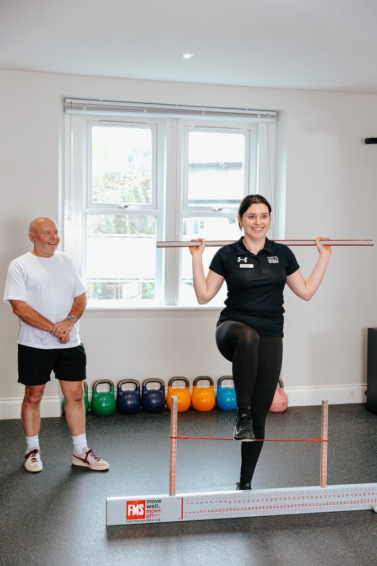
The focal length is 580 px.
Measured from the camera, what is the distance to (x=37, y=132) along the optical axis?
4457 mm

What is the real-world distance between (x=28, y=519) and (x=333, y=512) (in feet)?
5.24

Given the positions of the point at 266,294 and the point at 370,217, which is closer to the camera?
the point at 266,294

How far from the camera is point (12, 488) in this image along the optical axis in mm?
3318

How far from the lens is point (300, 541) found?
2.80 meters

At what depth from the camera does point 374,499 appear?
3098 millimetres

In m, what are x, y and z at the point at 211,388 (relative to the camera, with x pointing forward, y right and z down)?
(4.85, 0.19, 0.88)

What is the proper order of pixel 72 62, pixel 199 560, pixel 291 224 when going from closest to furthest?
pixel 199 560, pixel 72 62, pixel 291 224

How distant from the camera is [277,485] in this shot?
11.2 feet

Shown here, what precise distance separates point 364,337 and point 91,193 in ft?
8.85

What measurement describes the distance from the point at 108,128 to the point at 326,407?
3103 millimetres

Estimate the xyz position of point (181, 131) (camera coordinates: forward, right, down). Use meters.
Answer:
(4.98, -0.06, -1.29)

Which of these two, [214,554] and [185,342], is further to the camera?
[185,342]

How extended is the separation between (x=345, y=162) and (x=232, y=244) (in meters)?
2.36

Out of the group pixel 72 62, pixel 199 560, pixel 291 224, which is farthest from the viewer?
pixel 291 224

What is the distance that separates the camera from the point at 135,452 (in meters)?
3.91

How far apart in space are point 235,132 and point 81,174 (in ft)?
4.58

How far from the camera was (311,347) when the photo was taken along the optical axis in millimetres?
5062

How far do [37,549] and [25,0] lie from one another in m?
2.71

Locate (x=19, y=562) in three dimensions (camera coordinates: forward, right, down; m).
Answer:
(2.55, -0.74, 1.22)

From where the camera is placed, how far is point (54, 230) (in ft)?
11.5

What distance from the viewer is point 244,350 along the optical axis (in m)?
2.68

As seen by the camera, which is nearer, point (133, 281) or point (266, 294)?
point (266, 294)
